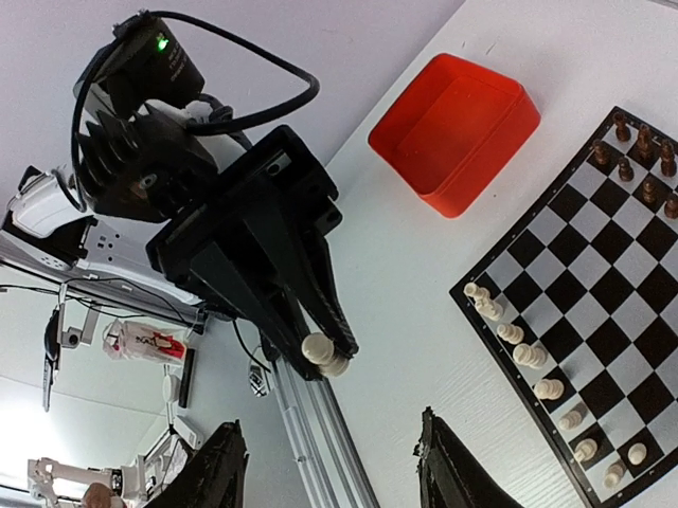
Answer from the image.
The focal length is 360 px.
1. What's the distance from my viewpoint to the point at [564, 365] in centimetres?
26.2 cm
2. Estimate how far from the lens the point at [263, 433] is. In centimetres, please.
54.4 cm
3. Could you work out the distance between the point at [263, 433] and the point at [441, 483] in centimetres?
54.6 cm
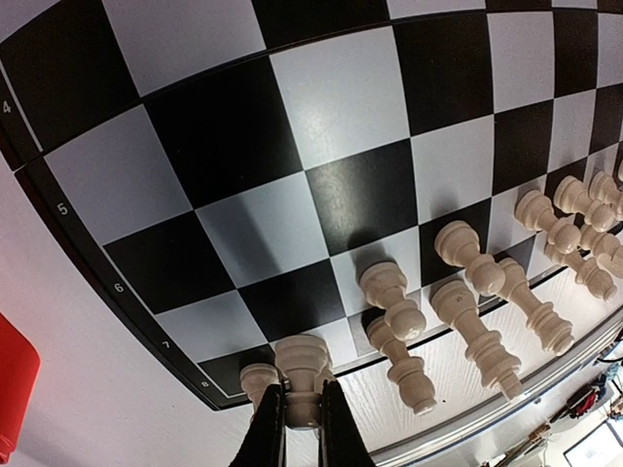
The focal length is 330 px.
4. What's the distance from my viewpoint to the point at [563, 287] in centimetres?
19.3 cm
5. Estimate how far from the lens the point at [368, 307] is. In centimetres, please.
12.3 cm
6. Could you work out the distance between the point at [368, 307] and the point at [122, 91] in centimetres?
10.8 cm
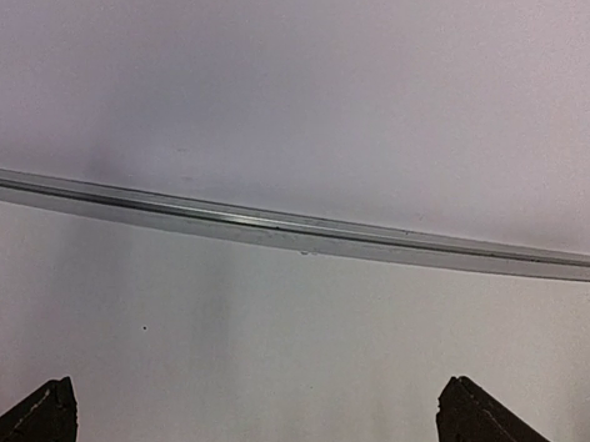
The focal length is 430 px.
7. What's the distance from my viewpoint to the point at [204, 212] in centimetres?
36.6 cm
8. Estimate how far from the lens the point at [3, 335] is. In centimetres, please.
24.5 cm
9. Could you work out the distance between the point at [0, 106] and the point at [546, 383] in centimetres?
55.1 cm
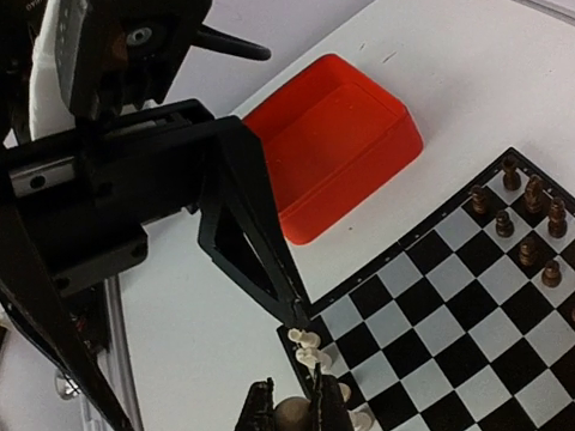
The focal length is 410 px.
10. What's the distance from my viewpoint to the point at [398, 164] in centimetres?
41.3 cm
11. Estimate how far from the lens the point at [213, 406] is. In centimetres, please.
39.3 cm
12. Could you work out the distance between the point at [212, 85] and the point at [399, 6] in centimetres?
32.7 cm
